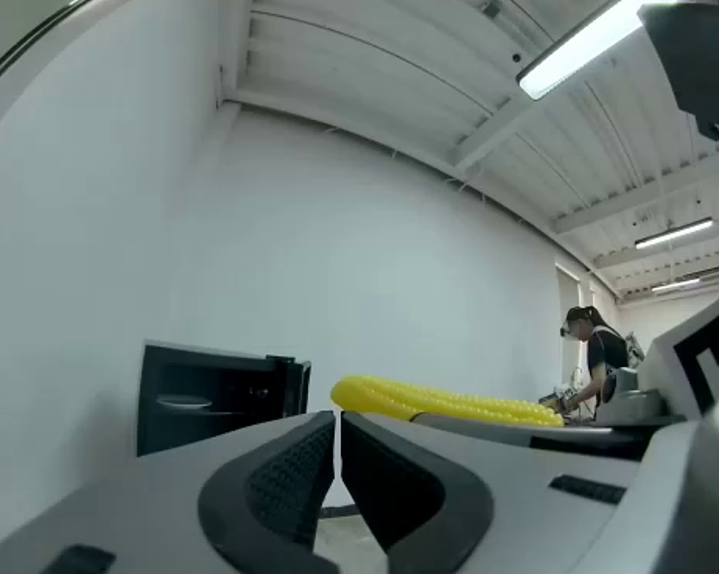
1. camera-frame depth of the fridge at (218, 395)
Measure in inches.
25.5 inches
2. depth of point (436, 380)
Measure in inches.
60.2 inches
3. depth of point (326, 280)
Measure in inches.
54.1 inches
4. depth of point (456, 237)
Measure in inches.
74.4 inches
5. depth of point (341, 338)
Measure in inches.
52.7 inches
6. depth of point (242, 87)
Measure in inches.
49.6 inches
